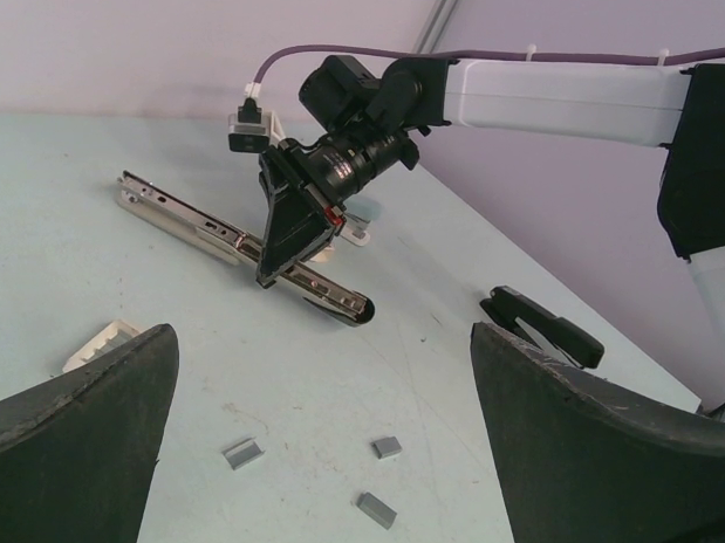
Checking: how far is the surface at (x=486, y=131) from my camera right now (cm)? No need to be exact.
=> Roughly 90 cm
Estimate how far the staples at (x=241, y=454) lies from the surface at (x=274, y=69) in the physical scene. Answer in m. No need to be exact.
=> Roughly 0.59 m
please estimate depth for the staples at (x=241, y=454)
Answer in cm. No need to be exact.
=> Roughly 35 cm
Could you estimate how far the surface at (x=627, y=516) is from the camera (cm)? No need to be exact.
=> Roughly 7 cm
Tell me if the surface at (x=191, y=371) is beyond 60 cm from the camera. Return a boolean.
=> False
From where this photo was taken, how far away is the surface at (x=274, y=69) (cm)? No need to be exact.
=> Roughly 75 cm
